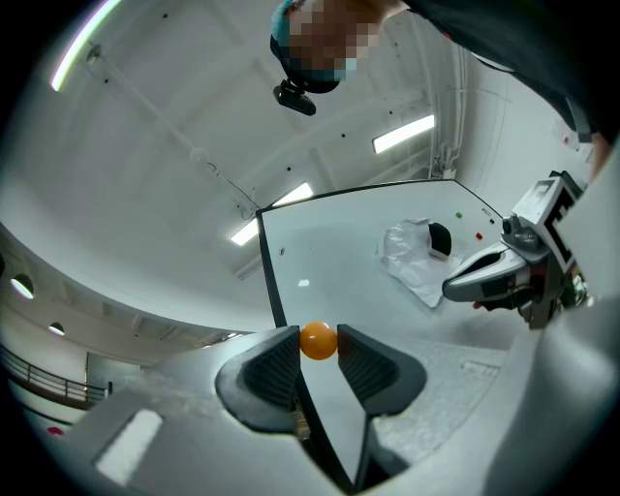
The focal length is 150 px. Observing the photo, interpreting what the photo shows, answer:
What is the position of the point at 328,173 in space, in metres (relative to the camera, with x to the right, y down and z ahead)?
(0.297, -1.380, 2.486)

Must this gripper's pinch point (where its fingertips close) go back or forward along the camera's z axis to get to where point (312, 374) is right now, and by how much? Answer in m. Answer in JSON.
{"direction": "forward", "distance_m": 0.083}

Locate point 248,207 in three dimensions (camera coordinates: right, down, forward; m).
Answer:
(-0.879, -0.570, 1.870)

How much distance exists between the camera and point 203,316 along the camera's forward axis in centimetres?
248.6

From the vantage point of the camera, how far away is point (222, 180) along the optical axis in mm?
1432

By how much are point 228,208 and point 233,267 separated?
1.573m

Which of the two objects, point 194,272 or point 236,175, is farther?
point 194,272

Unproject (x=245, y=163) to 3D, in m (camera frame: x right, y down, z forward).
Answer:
(-1.026, -1.321, 1.936)

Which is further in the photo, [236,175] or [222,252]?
[222,252]

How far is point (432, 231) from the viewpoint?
32.7 cm

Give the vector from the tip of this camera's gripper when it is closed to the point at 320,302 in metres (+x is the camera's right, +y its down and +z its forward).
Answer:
(0.007, 0.050, 0.163)

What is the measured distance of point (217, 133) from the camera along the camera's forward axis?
1.492 meters

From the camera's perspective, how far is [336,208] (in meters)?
0.470

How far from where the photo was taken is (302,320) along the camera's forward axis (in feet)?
0.830

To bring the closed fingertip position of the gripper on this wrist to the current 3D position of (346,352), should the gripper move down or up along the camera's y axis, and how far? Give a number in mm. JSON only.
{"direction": "down", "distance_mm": 19}

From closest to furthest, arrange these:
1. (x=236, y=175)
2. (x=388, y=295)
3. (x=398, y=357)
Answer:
(x=398, y=357) → (x=388, y=295) → (x=236, y=175)

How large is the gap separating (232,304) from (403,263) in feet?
13.019

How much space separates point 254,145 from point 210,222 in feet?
4.959

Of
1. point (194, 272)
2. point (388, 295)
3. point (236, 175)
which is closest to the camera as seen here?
point (388, 295)

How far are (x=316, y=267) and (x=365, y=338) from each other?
25.0 centimetres

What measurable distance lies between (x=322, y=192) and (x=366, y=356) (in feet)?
9.657

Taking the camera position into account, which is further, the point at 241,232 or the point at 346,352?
the point at 241,232

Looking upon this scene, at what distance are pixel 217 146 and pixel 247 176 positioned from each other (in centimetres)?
64.5

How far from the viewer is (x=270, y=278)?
1.027 feet

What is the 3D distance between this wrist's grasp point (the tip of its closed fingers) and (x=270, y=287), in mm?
214

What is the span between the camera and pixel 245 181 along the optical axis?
2.130m

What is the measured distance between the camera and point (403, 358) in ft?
0.151
